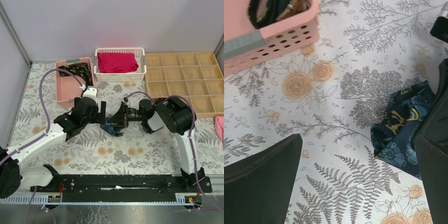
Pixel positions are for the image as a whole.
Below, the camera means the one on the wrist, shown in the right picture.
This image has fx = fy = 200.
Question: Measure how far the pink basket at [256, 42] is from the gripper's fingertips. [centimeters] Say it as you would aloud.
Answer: fourteen centimetres

